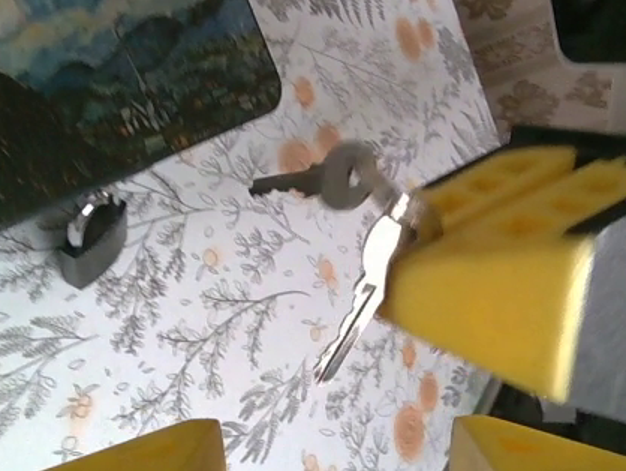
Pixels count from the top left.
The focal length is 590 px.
farther one between the surface at [274, 218] and the small padlock at [93, 236]: surface at [274, 218]
true distance the surface at [563, 303] to the small padlock at [93, 236] (centimetres): 18
the dark blue starry box at [27, 18] minus the surface at [569, 290] depth (centimetres): 6
the key at [355, 309] camera range (centimetres): 12
